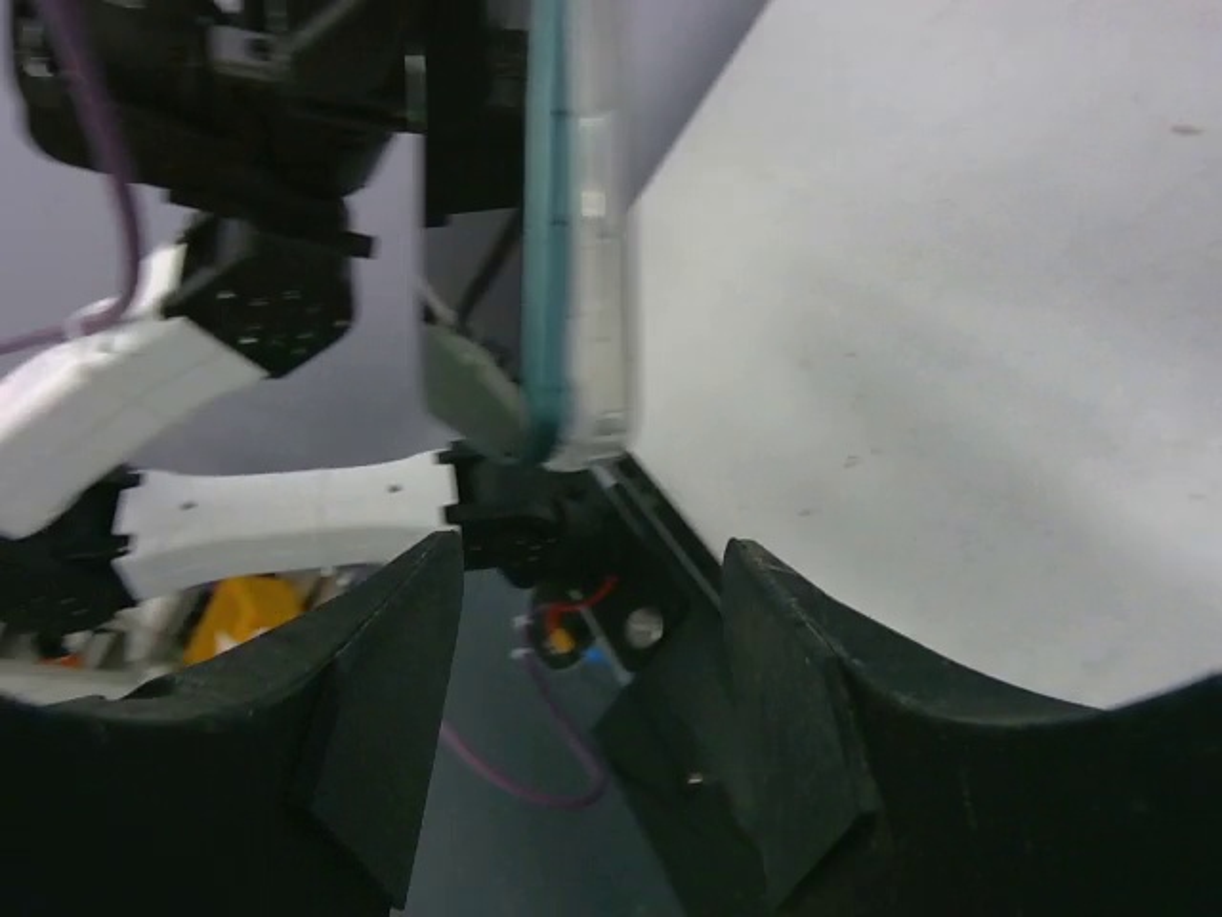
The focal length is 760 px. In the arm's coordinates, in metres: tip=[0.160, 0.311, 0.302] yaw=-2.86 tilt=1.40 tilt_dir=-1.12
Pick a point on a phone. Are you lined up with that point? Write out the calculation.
Phone: pixel (531, 381)
Going straight down, the gripper lands at: (1068, 705)
Error right in the picture ≈ 0.015 m (as if seen from straight overhead; perspective puts the point's pixel left of the landing spot)
Error up in the picture ≈ 0.021 m
Picture right, in the arm's axes = (cos(yaw), sin(yaw)) = (cos(-2.86), sin(-2.86)) = (-0.961, -0.278)
Picture up, in the arm's axes = (-sin(yaw), cos(yaw)) = (0.278, -0.961)
Move = error right × picture right + error up × picture up = 0.015 × (-0.961, -0.278) + 0.021 × (0.278, -0.961) = (-0.009, -0.024) m
Goal = tip + move = (0.160, 0.311) + (-0.009, -0.024) = (0.151, 0.287) m
Length of the move = √((-0.009)² + (-0.024)²) = 0.026 m
Lined up (within 0.02 m)? 0.026 ≥ 0.02, so no
